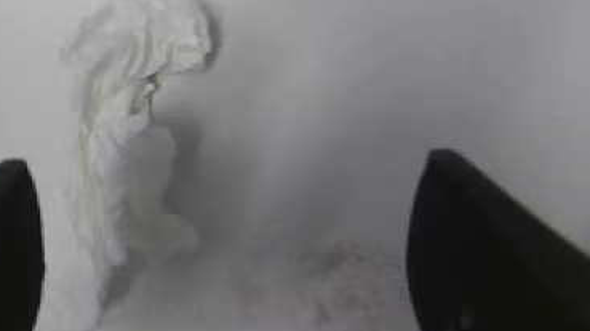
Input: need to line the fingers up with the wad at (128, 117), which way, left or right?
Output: Left.
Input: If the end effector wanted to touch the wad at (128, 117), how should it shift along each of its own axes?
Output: Left by 2.4 cm, down by 2.2 cm and forward by 7.4 cm.
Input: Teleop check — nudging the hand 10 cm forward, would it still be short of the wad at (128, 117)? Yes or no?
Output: No.
